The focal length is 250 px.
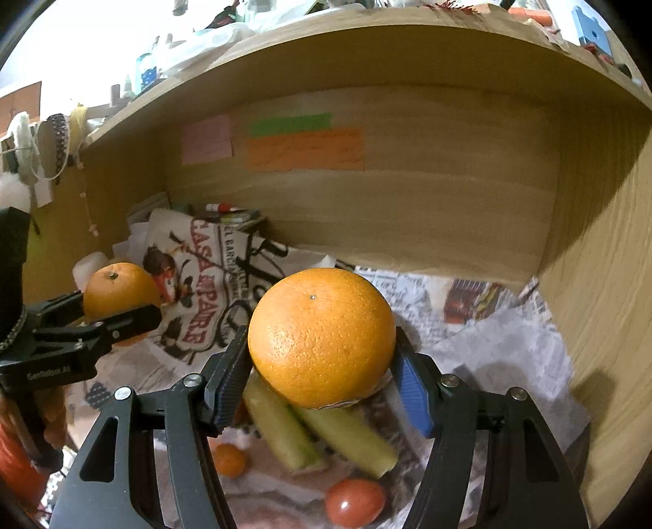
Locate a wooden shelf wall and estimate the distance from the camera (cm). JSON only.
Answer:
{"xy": [407, 203], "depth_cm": 34.9}

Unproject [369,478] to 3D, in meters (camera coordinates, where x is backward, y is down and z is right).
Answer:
(-0.161, 0.183, 0.044)

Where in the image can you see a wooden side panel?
(602,285)

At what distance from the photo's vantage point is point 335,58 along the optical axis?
161 millimetres

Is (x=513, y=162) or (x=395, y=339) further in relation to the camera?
(x=513, y=162)

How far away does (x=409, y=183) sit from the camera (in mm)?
333

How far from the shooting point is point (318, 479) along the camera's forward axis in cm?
16.4

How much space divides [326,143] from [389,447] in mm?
386

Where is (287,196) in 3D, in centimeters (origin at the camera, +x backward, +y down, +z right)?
(-41.5, -12.4, -5.4)

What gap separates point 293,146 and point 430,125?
0.693ft

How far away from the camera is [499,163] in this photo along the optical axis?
263 mm

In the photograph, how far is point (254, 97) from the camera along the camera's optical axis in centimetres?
30.6

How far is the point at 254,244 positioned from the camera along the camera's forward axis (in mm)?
371

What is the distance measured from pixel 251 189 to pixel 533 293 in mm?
523

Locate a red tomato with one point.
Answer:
(354,503)

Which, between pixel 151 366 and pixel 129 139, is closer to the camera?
pixel 151 366

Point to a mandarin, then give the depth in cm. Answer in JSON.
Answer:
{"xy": [230, 460], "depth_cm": 15.9}

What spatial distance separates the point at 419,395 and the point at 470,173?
0.334 meters

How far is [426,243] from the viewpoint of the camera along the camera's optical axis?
1.207 ft

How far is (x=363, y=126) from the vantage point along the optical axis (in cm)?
31.4

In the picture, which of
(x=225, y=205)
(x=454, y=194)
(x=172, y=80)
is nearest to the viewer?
(x=172, y=80)
